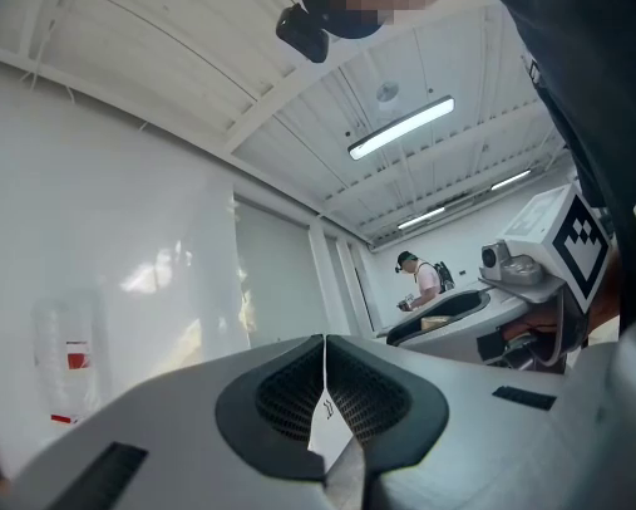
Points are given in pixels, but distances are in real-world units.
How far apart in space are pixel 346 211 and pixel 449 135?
2369 millimetres

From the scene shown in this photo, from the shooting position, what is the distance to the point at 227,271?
151.5 cm

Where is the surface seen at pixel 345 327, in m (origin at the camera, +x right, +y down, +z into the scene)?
(0.436, 1.153, 2.896)

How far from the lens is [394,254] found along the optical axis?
523.2 centimetres

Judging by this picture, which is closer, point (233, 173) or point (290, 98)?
point (290, 98)

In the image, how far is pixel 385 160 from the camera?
2.577 metres

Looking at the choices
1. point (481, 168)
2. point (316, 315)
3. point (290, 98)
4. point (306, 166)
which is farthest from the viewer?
point (481, 168)

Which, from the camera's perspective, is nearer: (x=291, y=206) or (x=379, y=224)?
(x=291, y=206)

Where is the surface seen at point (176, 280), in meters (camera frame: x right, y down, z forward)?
(-0.972, 0.184, 1.122)

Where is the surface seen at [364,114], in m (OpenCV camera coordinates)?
(0.515, -1.555, 1.763)

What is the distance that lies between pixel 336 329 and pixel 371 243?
305.9 cm

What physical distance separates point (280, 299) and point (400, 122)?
91.66 inches

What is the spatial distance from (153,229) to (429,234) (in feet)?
18.801

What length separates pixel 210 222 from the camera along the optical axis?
150.7cm

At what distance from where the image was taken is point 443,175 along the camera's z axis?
324.8cm

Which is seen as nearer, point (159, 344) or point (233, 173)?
point (159, 344)

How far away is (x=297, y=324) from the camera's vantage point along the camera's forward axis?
2267 millimetres

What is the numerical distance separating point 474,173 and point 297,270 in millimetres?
4437

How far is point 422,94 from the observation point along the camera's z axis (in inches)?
60.81

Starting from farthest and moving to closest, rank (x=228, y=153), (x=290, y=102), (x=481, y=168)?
(x=481, y=168)
(x=228, y=153)
(x=290, y=102)

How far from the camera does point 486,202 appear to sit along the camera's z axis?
400.5 cm

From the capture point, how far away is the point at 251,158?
1.970 metres

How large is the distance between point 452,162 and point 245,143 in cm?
355.3
